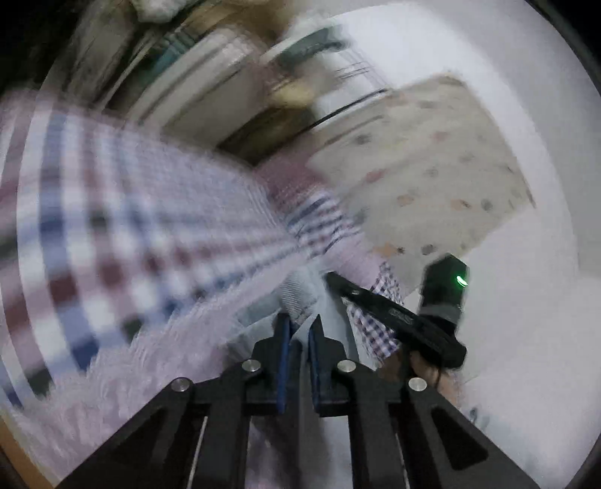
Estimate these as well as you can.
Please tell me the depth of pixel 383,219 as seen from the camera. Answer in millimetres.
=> around 1354 mm
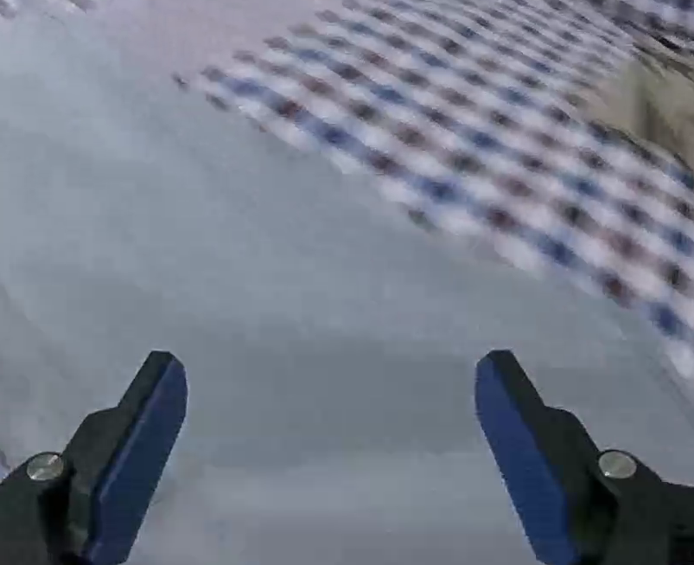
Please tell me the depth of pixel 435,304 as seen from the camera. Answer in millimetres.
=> around 260 mm
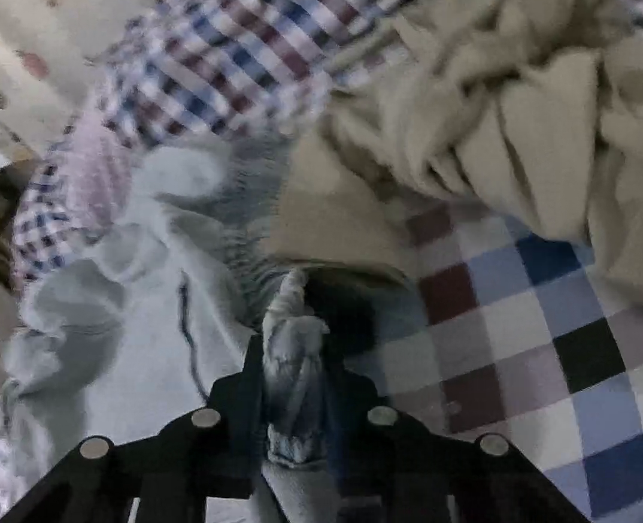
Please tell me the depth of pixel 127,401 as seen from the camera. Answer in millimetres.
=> around 281 mm
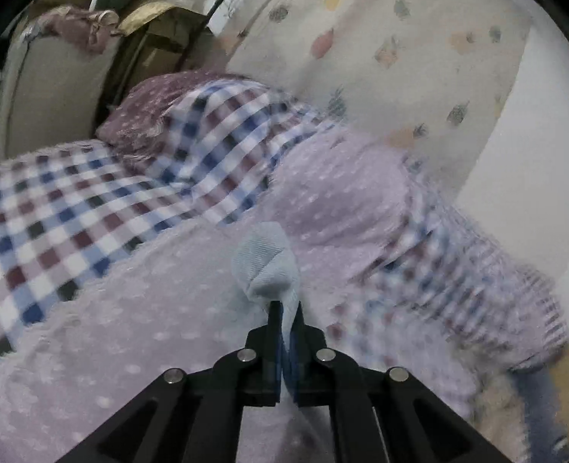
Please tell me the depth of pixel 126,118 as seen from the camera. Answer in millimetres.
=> around 371 mm
